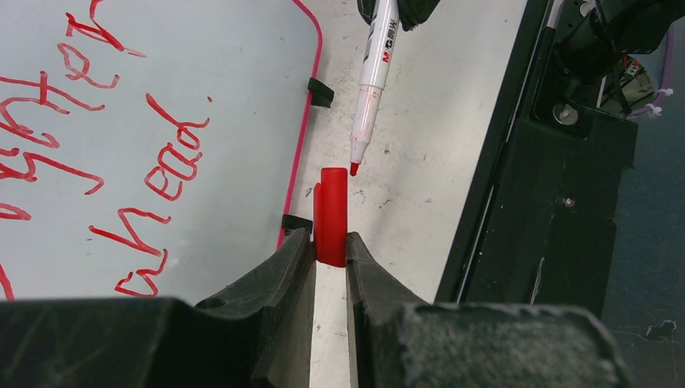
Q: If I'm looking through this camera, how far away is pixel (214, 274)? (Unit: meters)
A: roughly 0.265 meters
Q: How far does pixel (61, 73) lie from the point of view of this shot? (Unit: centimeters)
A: roughly 19.4 centimeters
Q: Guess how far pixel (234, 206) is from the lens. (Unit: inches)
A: roughly 11.0 inches
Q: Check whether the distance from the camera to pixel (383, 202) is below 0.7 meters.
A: yes
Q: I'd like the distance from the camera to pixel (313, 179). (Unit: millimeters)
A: roughly 363 millimeters
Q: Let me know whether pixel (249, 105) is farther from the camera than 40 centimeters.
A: no
